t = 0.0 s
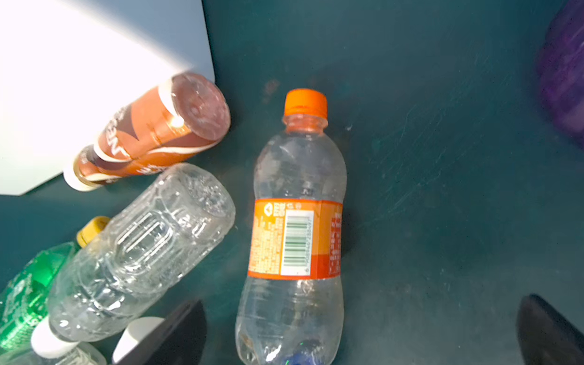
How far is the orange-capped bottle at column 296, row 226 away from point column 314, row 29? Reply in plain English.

The direct distance between the orange-capped bottle at column 296, row 226 and point column 314, row 29 works out to 17.3 cm.

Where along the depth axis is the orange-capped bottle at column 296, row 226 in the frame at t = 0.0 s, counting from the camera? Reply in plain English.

As far as I can tell, the orange-capped bottle at column 296, row 226 in the frame at t = 0.0 s is 19.1 cm from the camera.

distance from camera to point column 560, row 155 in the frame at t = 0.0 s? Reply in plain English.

The scene depth at point column 560, row 155 in the frame at t = 0.0 s is 17.2 cm.

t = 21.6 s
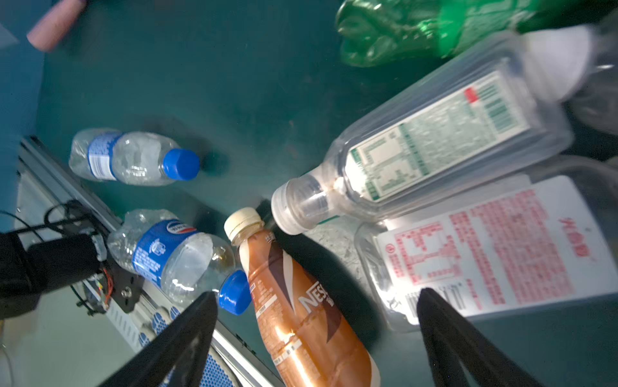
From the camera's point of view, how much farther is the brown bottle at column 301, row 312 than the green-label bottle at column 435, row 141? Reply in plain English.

The depth gap between the green-label bottle at column 435, row 141 and the farther brown bottle at column 301, row 312 is 5.1 cm.

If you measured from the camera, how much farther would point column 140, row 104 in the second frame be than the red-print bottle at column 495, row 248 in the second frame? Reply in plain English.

How much farther point column 140, row 104 in the second frame is than the red-print bottle at column 495, row 248 in the second frame from the camera: 17.3 cm.

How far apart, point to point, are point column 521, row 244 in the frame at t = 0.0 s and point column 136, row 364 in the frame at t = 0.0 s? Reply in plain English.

In the real scene, point column 521, row 244 in the frame at t = 0.0 s and point column 136, row 364 in the frame at t = 0.0 s are separated by 19.7 cm, point to point.

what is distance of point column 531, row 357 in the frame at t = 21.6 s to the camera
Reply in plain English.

Seen from the camera, point column 531, row 357 in the frame at t = 21.6 s lies at a depth of 14.3 cm.

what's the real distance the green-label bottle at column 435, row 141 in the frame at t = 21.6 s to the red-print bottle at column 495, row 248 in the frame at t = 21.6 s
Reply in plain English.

The estimated distance from the red-print bottle at column 495, row 248 in the frame at t = 21.6 s to the green-label bottle at column 435, row 141 in the frame at t = 21.6 s is 6.0 cm.

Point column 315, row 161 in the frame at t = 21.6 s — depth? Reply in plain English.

In camera coordinates, point column 315, row 161 in the frame at t = 21.6 s has a depth of 19.3 cm.

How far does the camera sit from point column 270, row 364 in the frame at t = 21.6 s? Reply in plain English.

The distance from the camera to point column 270, row 364 in the frame at t = 21.6 s is 22.3 cm.

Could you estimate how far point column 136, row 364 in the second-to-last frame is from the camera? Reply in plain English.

The distance between the lens and point column 136, row 364 in the second-to-last frame is 8.2 cm.

